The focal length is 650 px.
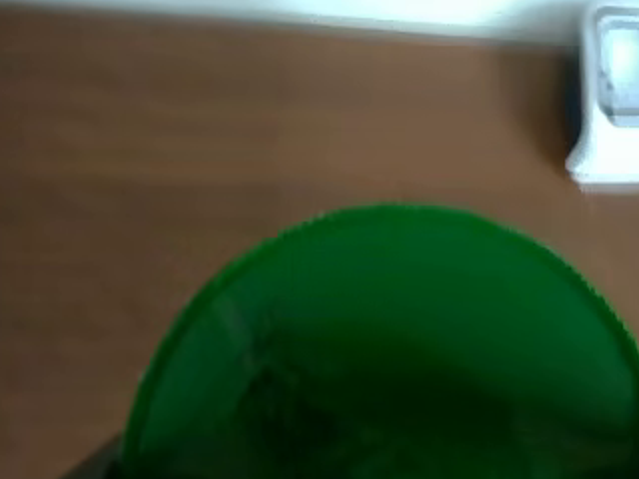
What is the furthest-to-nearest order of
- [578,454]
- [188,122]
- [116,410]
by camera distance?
1. [188,122]
2. [116,410]
3. [578,454]

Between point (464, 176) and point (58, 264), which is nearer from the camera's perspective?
point (58, 264)

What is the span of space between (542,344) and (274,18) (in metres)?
0.533

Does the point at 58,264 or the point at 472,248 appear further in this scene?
the point at 58,264

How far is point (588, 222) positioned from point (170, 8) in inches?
15.51

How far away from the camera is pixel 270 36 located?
0.558 m

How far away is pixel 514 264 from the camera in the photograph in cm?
7.3

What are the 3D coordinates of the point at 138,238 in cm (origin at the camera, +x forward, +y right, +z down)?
(49.6, -12.9, -0.1)

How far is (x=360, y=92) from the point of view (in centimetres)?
54.7

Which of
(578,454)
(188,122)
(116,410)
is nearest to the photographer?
(578,454)

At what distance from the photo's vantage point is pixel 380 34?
22.28 inches

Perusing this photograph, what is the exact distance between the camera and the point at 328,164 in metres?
0.524

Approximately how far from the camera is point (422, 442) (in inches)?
2.86

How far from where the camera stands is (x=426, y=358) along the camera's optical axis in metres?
0.074

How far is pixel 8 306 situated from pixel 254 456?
0.449 m

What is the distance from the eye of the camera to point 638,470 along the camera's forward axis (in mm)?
71

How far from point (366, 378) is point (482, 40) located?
555 millimetres

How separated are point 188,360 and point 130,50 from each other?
51.5 cm

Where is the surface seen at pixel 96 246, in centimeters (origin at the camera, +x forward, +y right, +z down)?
(49.2, -15.7, 0.4)

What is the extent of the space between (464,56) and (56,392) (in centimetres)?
41.6

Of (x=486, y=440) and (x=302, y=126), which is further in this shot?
(x=302, y=126)

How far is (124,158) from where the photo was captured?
515mm

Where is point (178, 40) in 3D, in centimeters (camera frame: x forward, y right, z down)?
(55.0, -11.4, -16.5)
